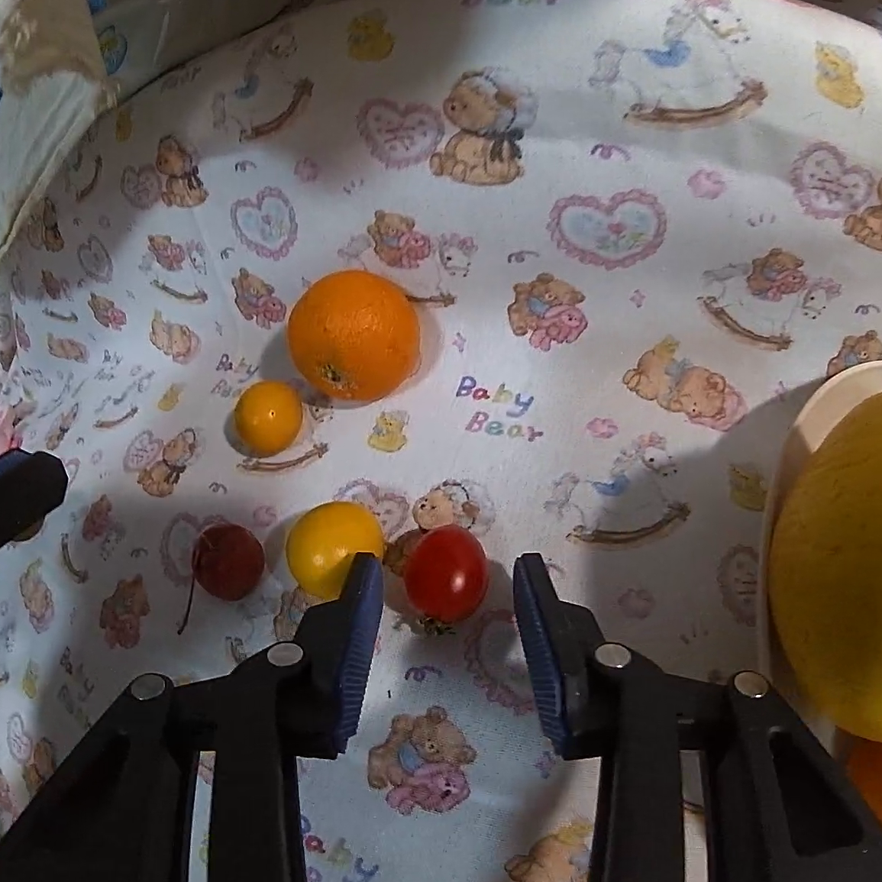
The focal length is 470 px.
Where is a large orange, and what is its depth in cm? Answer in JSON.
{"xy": [353, 333], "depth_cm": 15.5}
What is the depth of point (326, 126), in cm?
12.5
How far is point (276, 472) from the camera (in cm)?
17.7
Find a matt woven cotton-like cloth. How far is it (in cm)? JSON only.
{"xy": [600, 121], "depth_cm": 10.1}
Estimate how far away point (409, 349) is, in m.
0.168
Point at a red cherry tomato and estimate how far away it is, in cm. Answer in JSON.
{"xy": [445, 573], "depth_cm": 12.2}
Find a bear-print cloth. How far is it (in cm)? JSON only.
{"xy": [600, 251], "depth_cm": 13.7}
